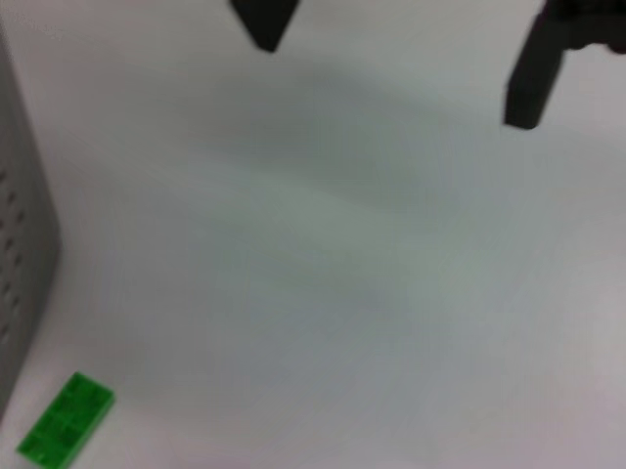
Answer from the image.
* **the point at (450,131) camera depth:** 31 cm
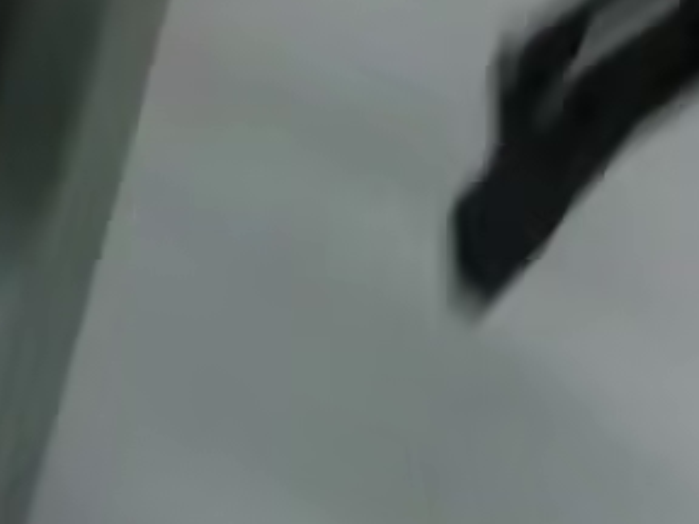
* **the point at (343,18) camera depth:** 48 cm
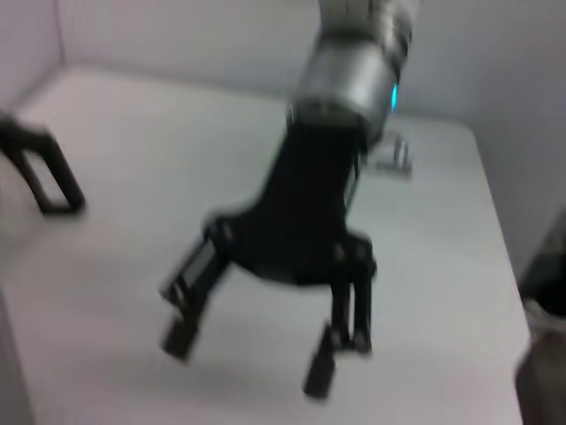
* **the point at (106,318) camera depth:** 43 cm
